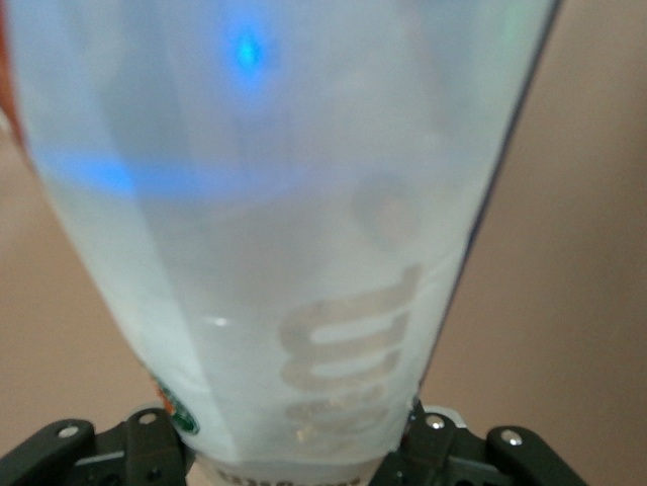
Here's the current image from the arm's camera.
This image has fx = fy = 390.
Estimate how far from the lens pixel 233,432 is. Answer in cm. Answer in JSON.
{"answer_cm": 10.6}
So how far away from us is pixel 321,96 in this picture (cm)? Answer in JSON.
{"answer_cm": 11.7}
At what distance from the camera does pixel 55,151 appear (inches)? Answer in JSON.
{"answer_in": 4.8}
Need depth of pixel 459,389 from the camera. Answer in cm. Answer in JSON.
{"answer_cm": 28.3}
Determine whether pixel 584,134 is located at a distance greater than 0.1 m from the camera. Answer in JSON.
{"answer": true}
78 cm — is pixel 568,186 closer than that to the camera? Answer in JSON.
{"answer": true}
